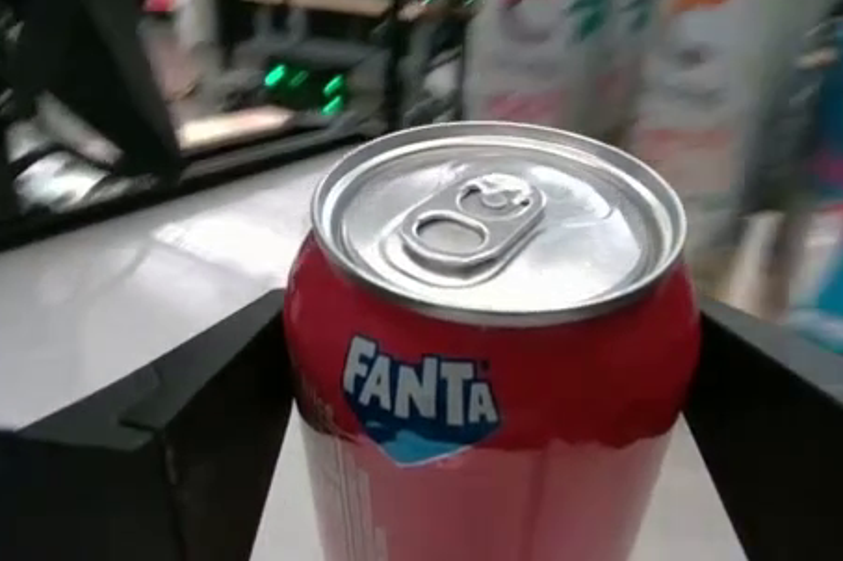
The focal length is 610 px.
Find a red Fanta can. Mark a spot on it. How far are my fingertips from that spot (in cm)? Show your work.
Where the fingertips would meet: pixel (487, 331), depth ≈ 10.9 cm
Red Fanta can: pixel (491, 376), depth ≈ 7.5 cm
Forward = object depth - fingertip depth = 7.5 - 10.9 = -3.4 cm
Right of the fingertips ≈ -0.3 cm
Down from the fingertips ≈ 0.0 cm
Distance = √(forward² + right² + down²) = √((-3.4)² + (-0.3)² + 0.0²) = 3.4 cm
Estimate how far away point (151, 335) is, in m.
0.332
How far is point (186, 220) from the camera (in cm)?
47.6
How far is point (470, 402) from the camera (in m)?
0.075
